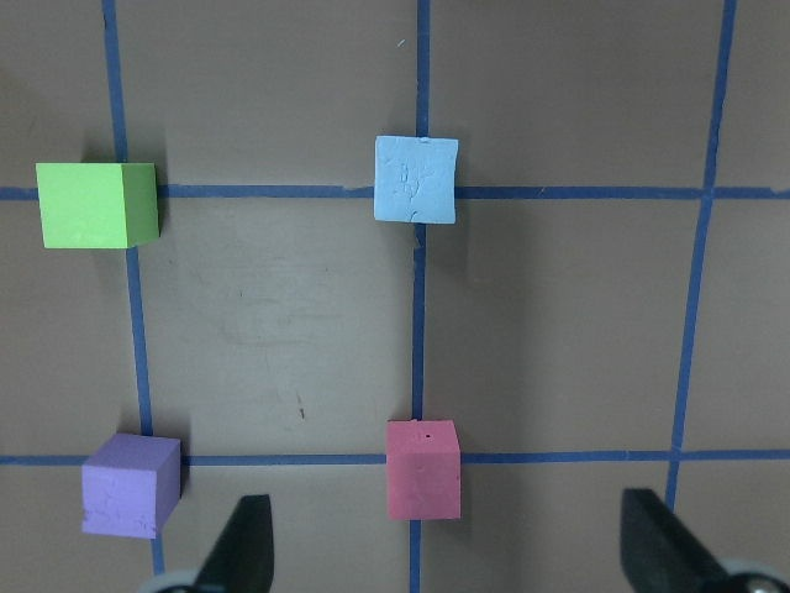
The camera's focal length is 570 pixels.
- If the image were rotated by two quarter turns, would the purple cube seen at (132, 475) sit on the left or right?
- right
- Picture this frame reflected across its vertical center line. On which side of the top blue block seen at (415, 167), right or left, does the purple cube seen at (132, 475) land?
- right
